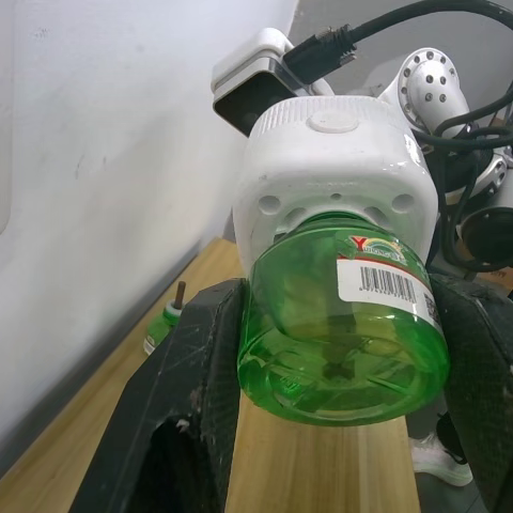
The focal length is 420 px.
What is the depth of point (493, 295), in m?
0.076
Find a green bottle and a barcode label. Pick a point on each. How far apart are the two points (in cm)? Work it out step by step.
Green bottle: at (342, 347), depth ≈ 7.3 cm
Barcode label: at (363, 282), depth ≈ 7.4 cm
Offset across the image ≈ 1.2 cm
Depth offset = 7.4 − 7.3 = 0.1 cm
Straight-line distance = √(offset across the image² + depth offset²) = √(1.2² + 0.1²) = 1.2 cm
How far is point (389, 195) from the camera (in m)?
0.098
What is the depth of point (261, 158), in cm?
10.2
